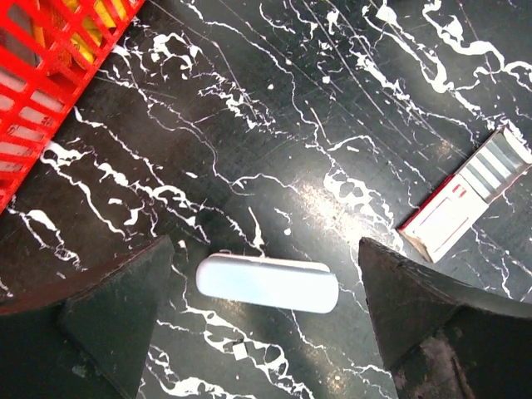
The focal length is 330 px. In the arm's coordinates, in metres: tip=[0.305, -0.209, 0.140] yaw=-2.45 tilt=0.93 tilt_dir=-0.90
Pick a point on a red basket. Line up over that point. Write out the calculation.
Red basket: pixel (56, 41)
Going straight down, the gripper lands at: (260, 234)
Offset right in the image ≈ -0.135 m
Offset up in the image ≈ 0.126 m
Image right, in the arm's axes = (cos(yaw), sin(yaw)) = (cos(-2.45), sin(-2.45)) = (-0.770, -0.638)
Image up, in the arm's axes = (-sin(yaw), cos(yaw)) = (0.638, -0.770)
Move = offset right × image right + offset up × image up = -0.135 × (-0.770, -0.638) + 0.126 × (0.638, -0.770) = (0.184, -0.011) m
Target = tip + move = (0.305, -0.209) + (0.184, -0.011) = (0.489, -0.220) m
Length of the move = √(0.184² + (-0.011)²) = 0.184 m
Lined up to begin with (within 0.02 m)? 0.184 ≥ 0.02, so no
